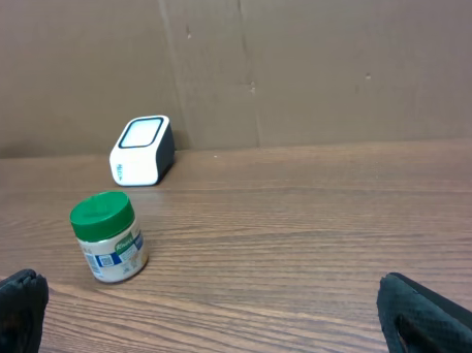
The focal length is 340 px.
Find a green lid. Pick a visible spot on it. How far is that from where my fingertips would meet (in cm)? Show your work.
Where the fingertips would meet: pixel (218, 288), depth ~ 9.5 cm
Green lid: pixel (103, 214), depth ~ 35.0 cm
Ahead = object depth - fingertip depth = 35.0 - 9.5 = 25.5 cm
Right of the fingertips ~ -12.1 cm
Down from the fingertips ~ 1.6 cm
Distance = sqrt(ahead**2 + right**2 + down**2) = sqrt(25.5**2 + (-12.1)**2 + 1.6**2) = 28.3 cm
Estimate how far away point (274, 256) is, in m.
0.369
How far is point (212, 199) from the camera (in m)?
0.501
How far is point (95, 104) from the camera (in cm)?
73.9
